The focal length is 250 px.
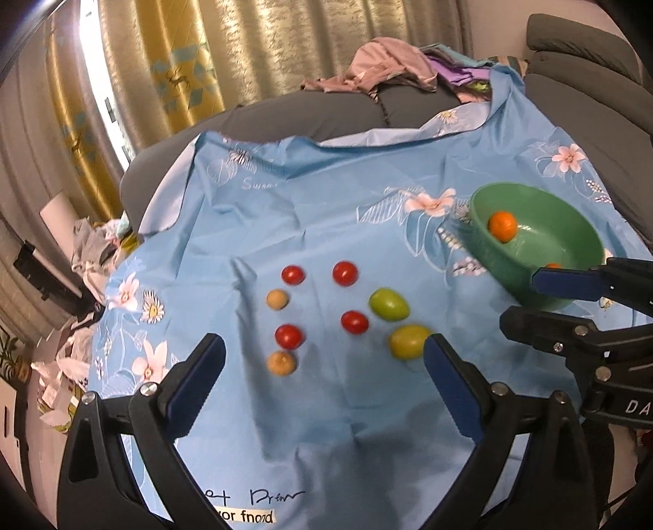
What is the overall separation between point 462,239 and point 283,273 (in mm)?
246

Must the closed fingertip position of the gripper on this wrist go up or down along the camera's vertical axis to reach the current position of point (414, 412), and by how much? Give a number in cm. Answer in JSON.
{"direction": "down", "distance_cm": 8.8}

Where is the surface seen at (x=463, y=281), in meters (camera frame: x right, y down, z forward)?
(0.152, 0.017, 0.251)

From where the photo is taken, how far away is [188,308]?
0.312m

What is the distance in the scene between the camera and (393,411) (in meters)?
0.187

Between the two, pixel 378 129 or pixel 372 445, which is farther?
pixel 378 129

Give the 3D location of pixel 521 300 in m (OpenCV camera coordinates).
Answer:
(0.204, 0.035, 0.204)

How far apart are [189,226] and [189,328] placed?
0.869ft

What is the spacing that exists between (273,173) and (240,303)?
1.279ft

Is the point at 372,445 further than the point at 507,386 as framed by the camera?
Yes

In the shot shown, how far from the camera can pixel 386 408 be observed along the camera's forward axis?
194 mm

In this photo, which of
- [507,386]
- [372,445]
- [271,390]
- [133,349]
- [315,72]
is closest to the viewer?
[507,386]

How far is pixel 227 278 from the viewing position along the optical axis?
1.024 ft

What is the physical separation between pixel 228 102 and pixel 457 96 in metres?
0.853

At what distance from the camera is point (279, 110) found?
0.537 metres

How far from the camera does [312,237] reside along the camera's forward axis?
36.1 cm

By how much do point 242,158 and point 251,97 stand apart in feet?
1.610

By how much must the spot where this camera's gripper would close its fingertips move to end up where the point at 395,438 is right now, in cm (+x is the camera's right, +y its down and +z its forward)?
(5.3, 9.9, 2.5)

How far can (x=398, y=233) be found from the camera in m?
0.358

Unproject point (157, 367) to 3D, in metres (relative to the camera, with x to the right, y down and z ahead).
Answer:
(-0.223, 0.132, 0.254)

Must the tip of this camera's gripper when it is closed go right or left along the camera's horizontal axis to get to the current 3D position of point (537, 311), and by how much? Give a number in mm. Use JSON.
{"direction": "right", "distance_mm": 101}

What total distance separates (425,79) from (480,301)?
63.2 centimetres

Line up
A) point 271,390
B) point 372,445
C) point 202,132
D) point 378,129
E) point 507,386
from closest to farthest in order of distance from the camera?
point 507,386
point 372,445
point 271,390
point 202,132
point 378,129

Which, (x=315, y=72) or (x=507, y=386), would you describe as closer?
(x=507, y=386)

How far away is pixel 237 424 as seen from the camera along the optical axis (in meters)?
0.199

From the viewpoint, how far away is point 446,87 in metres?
0.566

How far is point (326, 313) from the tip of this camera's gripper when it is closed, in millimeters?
159
